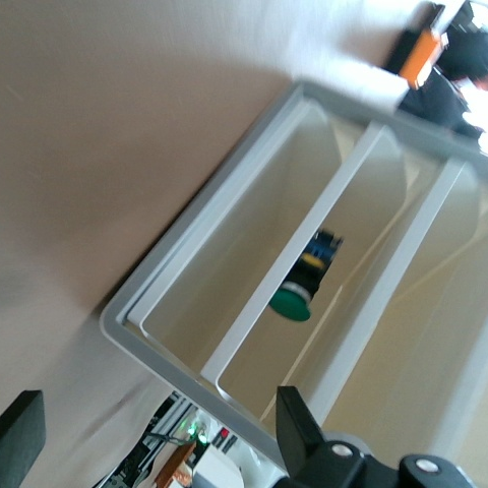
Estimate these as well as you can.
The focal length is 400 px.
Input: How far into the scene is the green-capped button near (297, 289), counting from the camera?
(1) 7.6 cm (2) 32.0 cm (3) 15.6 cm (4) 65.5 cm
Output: (2)
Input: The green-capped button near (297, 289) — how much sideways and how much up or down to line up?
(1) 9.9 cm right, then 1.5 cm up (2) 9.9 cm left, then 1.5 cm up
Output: (1)
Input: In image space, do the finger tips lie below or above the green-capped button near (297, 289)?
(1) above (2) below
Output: (2)
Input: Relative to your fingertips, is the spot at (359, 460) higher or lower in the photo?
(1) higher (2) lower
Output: (2)
